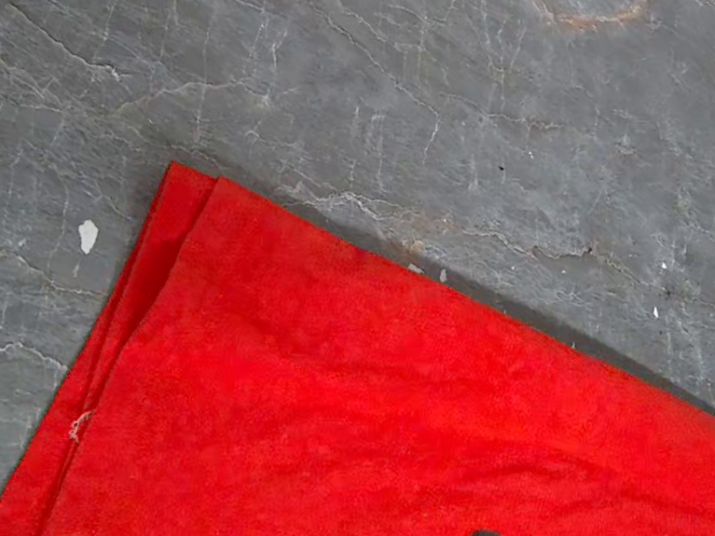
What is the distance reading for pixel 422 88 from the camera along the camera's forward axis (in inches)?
11.10

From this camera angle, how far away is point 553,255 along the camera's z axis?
0.992ft

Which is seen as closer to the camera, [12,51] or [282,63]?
[12,51]

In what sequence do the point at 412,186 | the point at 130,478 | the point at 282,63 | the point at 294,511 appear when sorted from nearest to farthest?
the point at 130,478 → the point at 294,511 → the point at 282,63 → the point at 412,186

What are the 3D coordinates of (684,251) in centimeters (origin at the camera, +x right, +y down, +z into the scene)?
(16.5, -1.0, 34.6)

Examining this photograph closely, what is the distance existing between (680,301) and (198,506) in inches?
10.08

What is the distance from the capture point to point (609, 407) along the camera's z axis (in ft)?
0.957

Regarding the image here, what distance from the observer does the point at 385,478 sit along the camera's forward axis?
0.240 metres

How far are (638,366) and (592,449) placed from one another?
0.171 ft

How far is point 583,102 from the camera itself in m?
0.329

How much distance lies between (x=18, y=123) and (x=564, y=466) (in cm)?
24.7

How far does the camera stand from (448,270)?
0.899ft

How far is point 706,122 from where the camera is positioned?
0.372 metres

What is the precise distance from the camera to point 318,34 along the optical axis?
260mm

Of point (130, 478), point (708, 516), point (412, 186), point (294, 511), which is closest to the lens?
point (130, 478)

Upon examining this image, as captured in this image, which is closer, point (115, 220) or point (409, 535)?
point (115, 220)

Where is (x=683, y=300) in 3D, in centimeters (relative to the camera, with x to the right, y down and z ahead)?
(16.0, 1.4, 33.9)

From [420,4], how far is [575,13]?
0.097 metres

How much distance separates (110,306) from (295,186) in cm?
8.3

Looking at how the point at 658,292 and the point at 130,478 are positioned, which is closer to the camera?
the point at 130,478

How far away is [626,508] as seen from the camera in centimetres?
29.2

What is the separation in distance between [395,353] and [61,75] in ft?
0.509

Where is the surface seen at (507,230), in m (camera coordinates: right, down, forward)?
(0.065, -0.017, 0.292)
